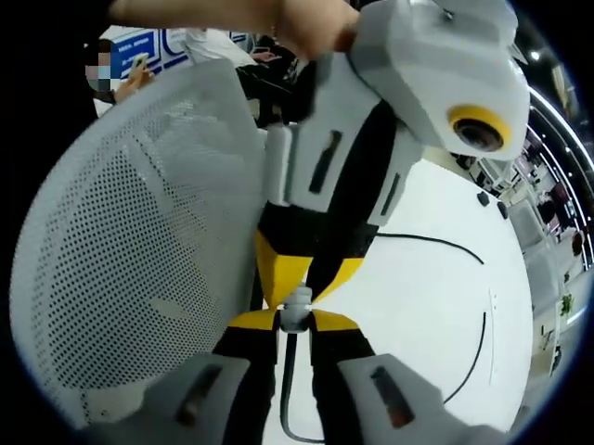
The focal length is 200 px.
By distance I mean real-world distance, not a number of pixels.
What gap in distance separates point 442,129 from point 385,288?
0.260 m

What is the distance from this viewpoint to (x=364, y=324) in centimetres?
23.4

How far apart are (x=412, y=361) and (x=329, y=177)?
1.013 ft

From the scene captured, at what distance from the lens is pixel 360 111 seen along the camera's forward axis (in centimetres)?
6.6

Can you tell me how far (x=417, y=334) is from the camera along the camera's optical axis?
0.231m

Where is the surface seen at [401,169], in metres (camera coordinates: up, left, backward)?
(0.032, -0.059, -0.097)

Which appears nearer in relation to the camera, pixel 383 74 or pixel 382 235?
pixel 383 74

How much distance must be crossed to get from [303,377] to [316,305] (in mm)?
100

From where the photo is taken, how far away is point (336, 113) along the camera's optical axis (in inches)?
2.50

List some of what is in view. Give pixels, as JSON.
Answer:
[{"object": "thin black cable", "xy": [286, 375]}]

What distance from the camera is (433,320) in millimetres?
246

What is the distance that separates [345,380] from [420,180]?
21.21 inches

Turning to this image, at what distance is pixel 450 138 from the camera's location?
64mm

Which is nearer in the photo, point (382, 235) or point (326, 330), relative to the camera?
point (326, 330)

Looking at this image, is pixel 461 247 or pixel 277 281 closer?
pixel 277 281

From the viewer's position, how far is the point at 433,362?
20.3 cm

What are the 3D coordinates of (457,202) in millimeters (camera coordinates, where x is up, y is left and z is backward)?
(67, -478, -440)

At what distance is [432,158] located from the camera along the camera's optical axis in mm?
2163
